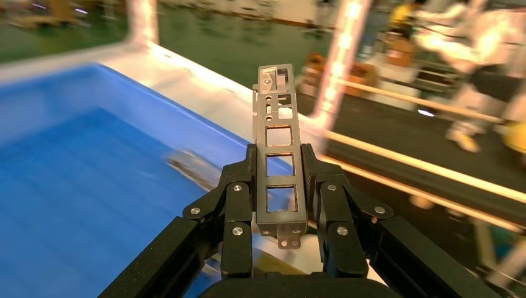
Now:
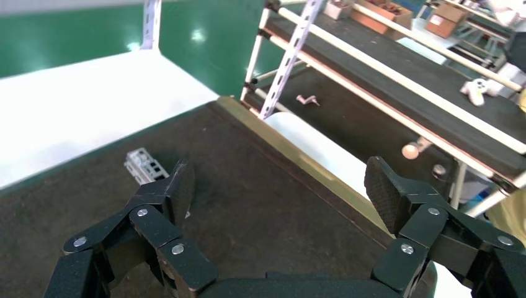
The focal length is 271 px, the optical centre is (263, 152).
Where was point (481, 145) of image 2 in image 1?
[492, 200]
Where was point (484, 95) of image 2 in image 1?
[474, 136]
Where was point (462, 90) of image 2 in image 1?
[447, 136]
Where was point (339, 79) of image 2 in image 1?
[338, 163]
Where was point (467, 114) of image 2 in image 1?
[469, 177]
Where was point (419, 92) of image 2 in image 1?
[417, 164]
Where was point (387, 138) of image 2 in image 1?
[394, 190]
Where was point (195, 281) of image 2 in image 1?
on the gripper
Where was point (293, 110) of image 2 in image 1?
hidden
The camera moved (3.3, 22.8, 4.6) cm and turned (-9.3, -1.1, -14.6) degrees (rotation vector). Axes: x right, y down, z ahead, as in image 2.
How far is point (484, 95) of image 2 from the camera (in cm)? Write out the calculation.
Match in image 1: (474, 136)
Lens distortion: small
Without the rotation = (474, 136) rotated by (9.3, 1.1, 14.6) degrees = (487, 147)
Disparity in y = 147 − 95 = 52 px
Pixels from centre = 147 − 152 = -5 px
Depth = (focal length × move down − pixels from centre × move ahead) ÷ disparity = (271 × 22.8 − (-5) × 4.6) ÷ 52 = (6178.8 − (-23)) ÷ 52 = 6201.8 ÷ 52 = 119.3 cm
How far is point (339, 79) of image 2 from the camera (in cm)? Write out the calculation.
Match in image 1: (338, 163)
Lens distortion: small
Without the rotation = (338, 163) rotated by (9.3, 1.1, 14.6) degrees = (344, 139)
Disparity in y = 139 − 79 = 60 px
Pixels from centre = 139 − 152 = -13 px
Depth = (focal length × move down − pixels from centre × move ahead) ÷ disparity = (271 × 22.8 − (-13) × 4.6) ÷ 60 = (6178.8 − (-59.8)) ÷ 60 = 6238.6 ÷ 60 = 104.0 cm
